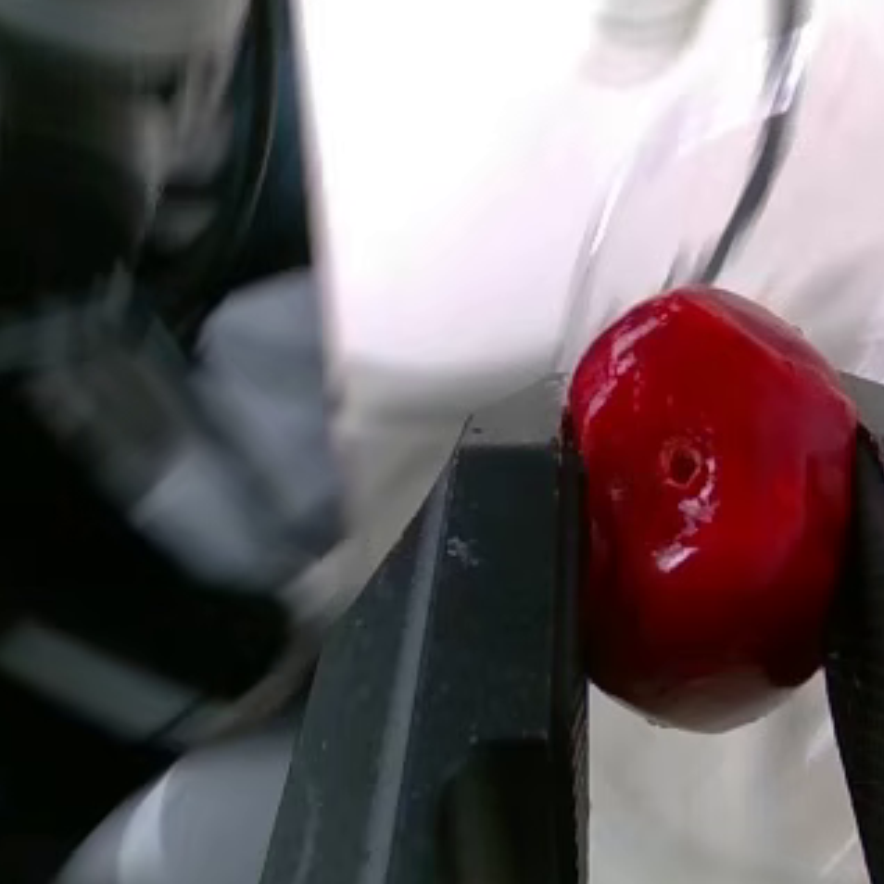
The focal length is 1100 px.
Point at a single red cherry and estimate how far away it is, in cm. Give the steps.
Location: (710, 498)
Opposite edges: (713, 287), (713, 729)
Span in pixels = 729 − 287 = 442 px
Actual span ≈ 3.2 cm
Distance = focal length × actual span / span in pixels = 1100 × 3.2 / 442 = 8.0 cm
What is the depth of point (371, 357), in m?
0.345
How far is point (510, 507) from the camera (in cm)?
6.9
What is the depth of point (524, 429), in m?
0.079
